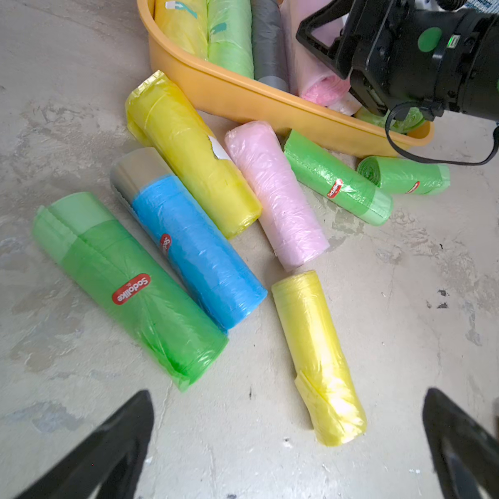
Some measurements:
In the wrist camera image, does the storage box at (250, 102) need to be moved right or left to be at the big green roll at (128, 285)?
Left
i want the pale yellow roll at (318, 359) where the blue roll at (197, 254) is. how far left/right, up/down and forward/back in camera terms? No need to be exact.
0.09 m left, 0.08 m up, 0.02 m back
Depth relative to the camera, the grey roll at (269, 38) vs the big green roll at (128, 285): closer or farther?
Farther
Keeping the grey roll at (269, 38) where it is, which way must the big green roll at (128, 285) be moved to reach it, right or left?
Right
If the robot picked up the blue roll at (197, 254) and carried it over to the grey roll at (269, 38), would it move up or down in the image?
Up
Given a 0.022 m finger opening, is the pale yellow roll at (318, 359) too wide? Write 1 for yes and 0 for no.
1
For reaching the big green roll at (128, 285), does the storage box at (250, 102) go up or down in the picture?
Down
